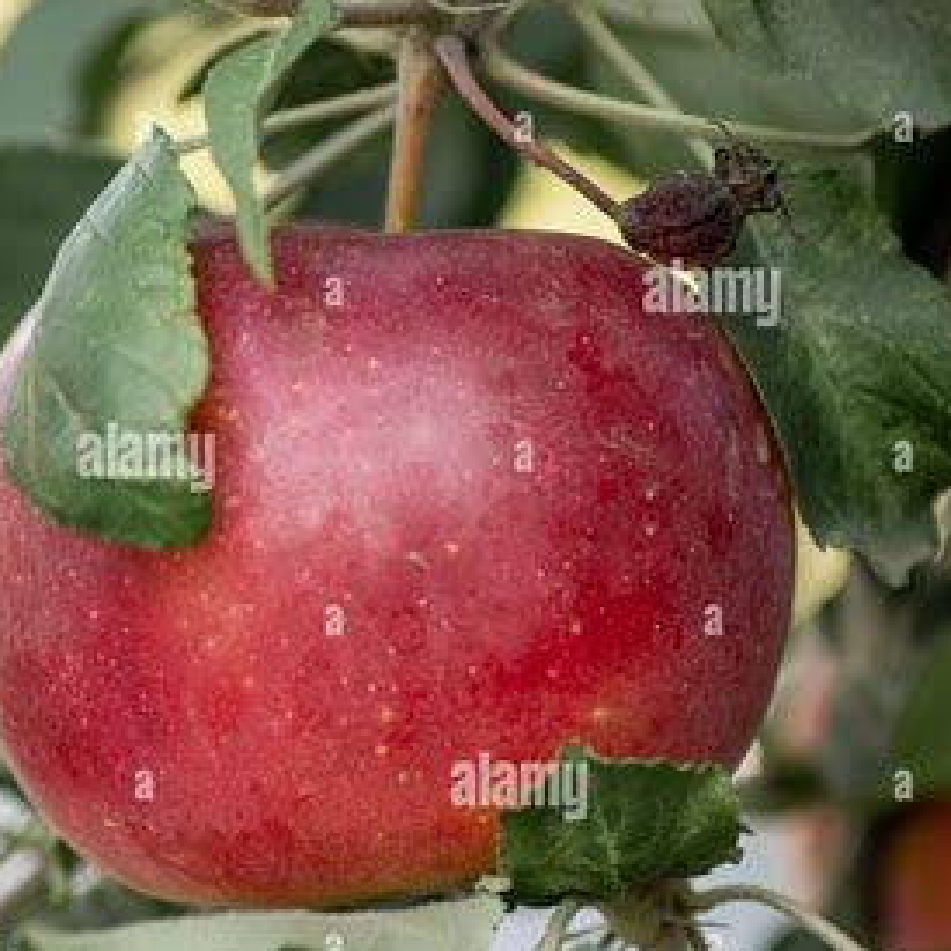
distance from camera to the red apple @ [386, 567] (cm) = 46.1
the red apple @ [386, 567] width (real) (cm) = 7.9
